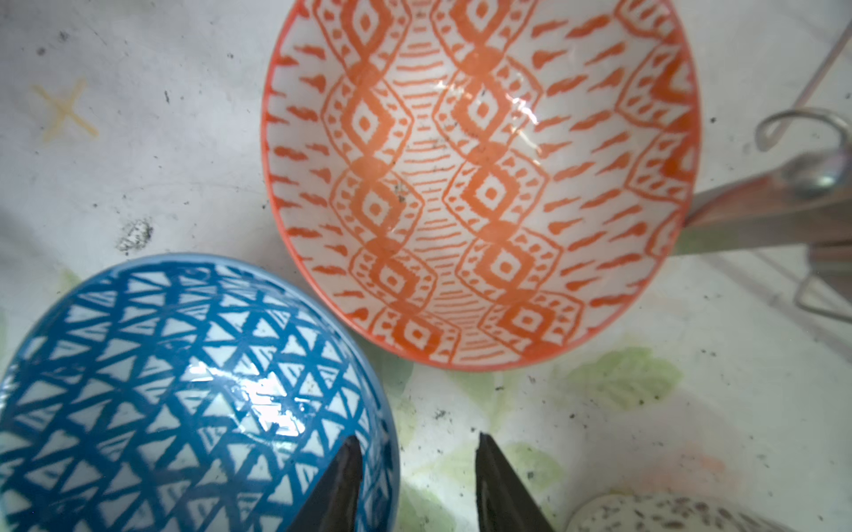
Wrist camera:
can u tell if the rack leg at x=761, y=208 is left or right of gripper For the rack leg at x=761, y=208, it's right.
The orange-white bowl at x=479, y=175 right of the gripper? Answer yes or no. yes
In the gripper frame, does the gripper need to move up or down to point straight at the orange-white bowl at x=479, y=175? It's up in the gripper's frame.
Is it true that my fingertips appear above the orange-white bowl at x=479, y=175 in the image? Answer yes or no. No.
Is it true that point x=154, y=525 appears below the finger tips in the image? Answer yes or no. Yes.
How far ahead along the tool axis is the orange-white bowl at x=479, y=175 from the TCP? Around 67 mm to go.
